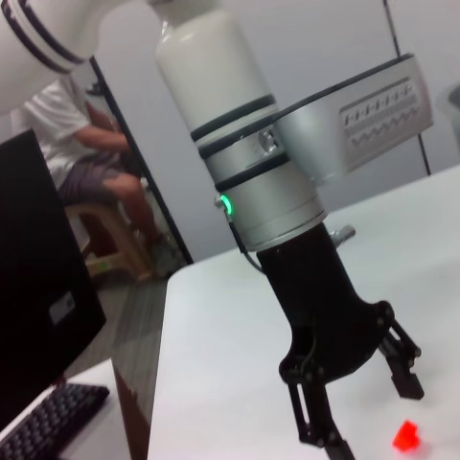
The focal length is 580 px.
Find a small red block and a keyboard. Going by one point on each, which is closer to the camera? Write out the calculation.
Small red block: at (407, 436), depth ≈ 40.3 cm
Keyboard: at (33, 422), depth ≈ 91.3 cm
Comparison: 40.3 < 91.3
Answer: small red block
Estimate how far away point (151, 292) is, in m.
2.429
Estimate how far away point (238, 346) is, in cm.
59.2
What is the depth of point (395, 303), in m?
0.561
